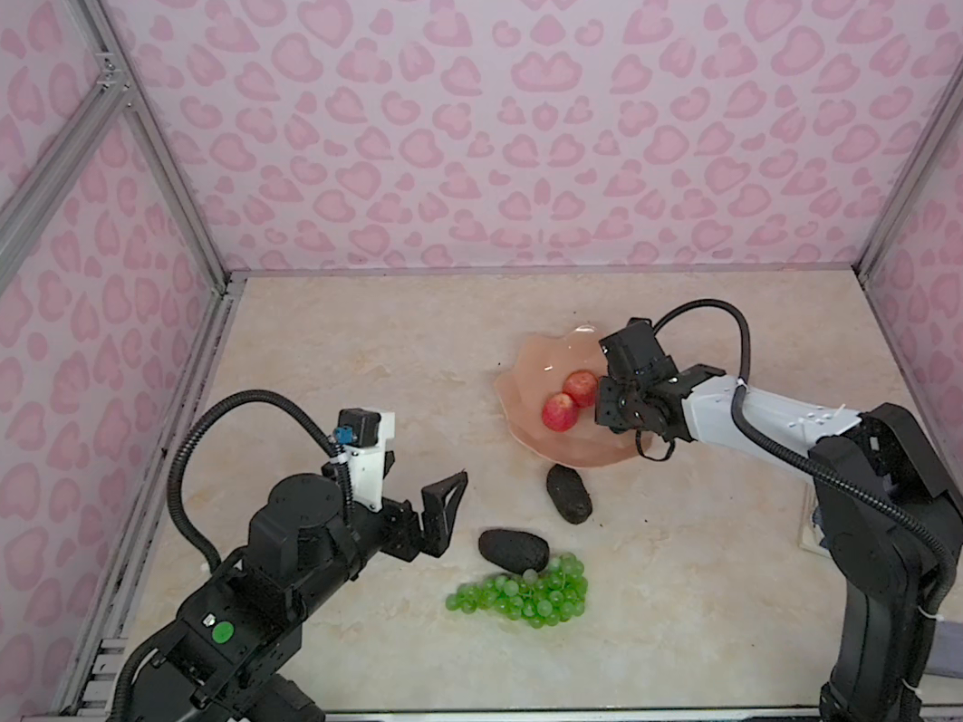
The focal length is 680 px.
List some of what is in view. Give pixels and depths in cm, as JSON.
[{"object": "dark avocado", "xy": [516, 552], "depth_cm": 85.6}, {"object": "green grape bunch", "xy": [554, 592], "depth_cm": 81.2}, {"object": "dark avocado near bowl", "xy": [565, 487], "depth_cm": 91.4}]
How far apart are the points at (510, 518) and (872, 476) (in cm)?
52.1
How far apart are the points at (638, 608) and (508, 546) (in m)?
0.18
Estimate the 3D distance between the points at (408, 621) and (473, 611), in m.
0.08
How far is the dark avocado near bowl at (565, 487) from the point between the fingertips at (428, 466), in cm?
25.9
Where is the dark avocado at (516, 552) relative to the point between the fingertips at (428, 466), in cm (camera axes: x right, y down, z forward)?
9.7, 13.5, 13.1
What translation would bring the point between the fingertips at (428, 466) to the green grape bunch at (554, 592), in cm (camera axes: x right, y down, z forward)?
14.2, 16.8, 8.7
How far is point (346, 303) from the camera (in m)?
1.21
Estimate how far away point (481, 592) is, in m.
0.84
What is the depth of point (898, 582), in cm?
50.0
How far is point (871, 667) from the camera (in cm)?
60.4
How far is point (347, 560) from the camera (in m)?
0.59
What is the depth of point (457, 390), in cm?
107.7
